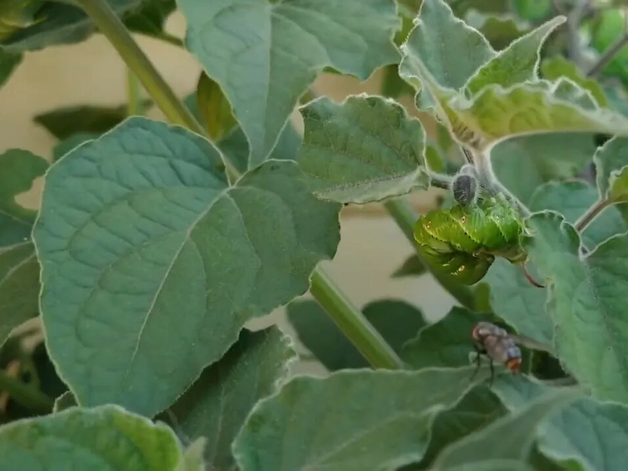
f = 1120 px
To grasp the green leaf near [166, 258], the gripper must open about 0.044 meters.
